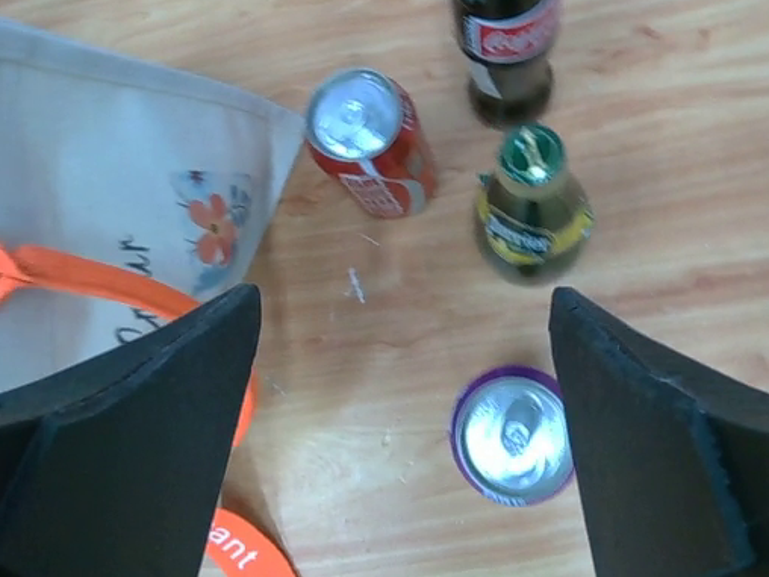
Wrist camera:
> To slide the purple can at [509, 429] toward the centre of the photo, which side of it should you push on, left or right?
right
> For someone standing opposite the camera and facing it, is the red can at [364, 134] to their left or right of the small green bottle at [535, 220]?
right
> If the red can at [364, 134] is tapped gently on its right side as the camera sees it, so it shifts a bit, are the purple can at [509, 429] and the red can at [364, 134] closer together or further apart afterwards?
further apart
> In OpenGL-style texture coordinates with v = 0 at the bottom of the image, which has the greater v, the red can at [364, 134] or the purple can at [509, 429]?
the red can
